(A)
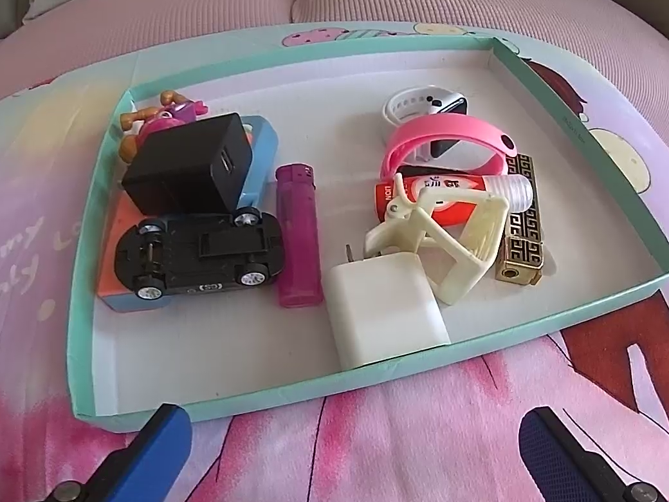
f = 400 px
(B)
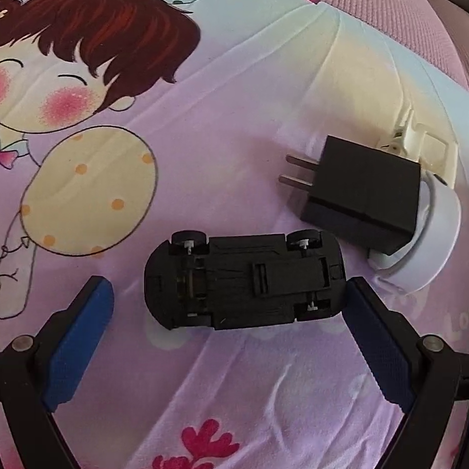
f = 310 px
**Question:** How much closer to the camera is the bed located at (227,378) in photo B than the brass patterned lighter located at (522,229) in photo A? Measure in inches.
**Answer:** 2.7

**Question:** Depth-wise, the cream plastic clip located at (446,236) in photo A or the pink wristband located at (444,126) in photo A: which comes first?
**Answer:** cream plastic clip

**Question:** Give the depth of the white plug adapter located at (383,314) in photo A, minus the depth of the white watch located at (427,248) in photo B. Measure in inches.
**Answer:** 1.4

